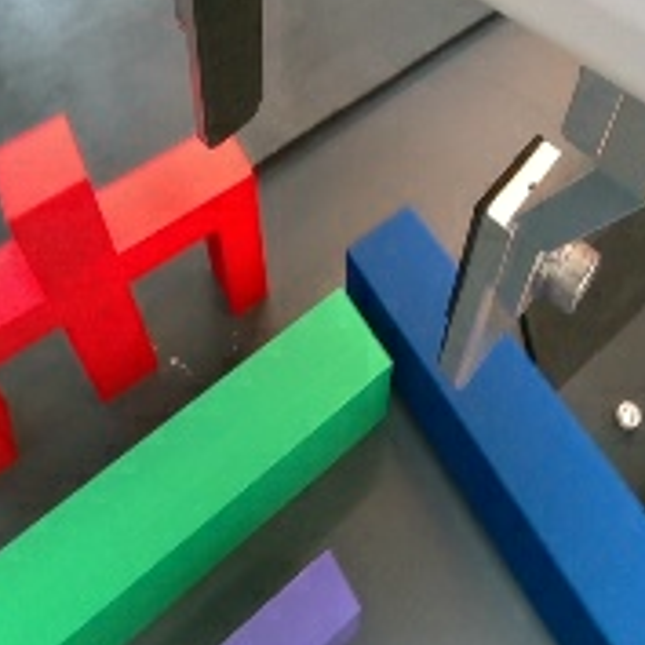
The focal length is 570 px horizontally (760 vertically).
- which one closer to camera, the point at <318, 581> or the point at <581, 369>?
- The point at <318, 581>.
- Checking: how far is the point at <260, 442> from my camera right now in cm? No need to be exact.
- 22 centimeters.
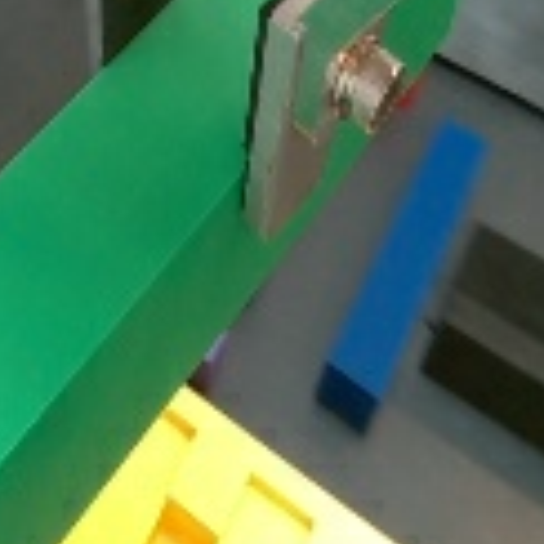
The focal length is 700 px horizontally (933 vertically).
- which one closer to camera, the point at <483, 95> or the point at <443, 300>?
- The point at <443, 300>.
- Checking: how far is the point at <416, 367> from my camera right now in cm? No need to be exact.
- 50 centimeters.
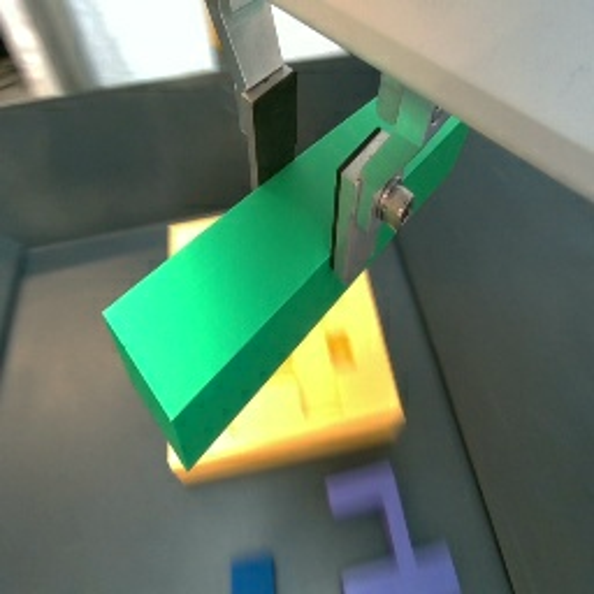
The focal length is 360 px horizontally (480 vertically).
- Checking: how far is the point at <298, 546> from my camera right now in cm? No need to be exact.
- 36 centimeters.
